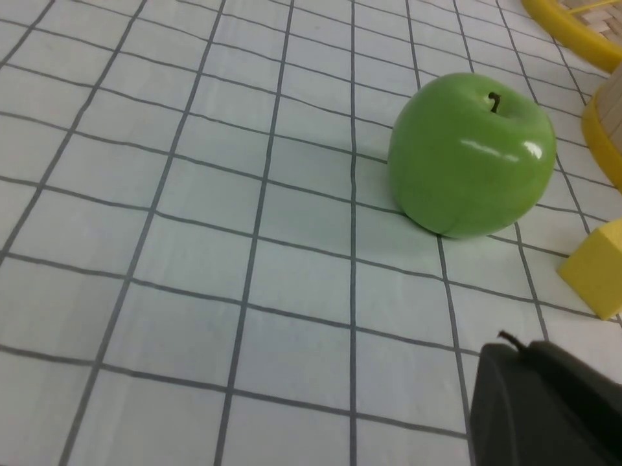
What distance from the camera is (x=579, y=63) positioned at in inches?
20.61

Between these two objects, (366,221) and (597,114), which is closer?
(366,221)

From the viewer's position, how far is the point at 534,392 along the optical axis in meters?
0.097

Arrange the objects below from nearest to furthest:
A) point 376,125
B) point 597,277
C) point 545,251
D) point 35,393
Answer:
point 35,393 < point 597,277 < point 545,251 < point 376,125

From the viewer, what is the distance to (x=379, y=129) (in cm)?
36.3

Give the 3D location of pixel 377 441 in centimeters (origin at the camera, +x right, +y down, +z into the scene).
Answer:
(2.5, 7.9, 22.1)

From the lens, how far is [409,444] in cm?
22.4

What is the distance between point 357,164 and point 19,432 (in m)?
0.216

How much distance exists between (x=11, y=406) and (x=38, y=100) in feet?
0.537

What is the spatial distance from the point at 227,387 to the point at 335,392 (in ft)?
0.140

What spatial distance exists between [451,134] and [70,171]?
0.175 metres

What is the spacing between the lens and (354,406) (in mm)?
228

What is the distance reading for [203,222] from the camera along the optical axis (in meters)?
0.270

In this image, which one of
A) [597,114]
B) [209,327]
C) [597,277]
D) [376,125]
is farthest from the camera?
[597,114]

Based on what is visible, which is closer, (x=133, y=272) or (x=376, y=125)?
(x=133, y=272)

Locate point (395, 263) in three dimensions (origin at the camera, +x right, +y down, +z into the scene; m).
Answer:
(0.041, 0.015, 0.288)

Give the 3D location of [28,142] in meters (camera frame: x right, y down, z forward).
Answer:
(-0.132, -0.042, 0.270)

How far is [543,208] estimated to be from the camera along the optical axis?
1.173 feet

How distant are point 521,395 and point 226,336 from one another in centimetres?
15.2

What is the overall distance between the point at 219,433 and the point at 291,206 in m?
0.125

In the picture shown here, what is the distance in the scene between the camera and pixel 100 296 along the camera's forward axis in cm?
22.8

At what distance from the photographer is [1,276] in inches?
8.71

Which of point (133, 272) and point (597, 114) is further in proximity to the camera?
point (597, 114)
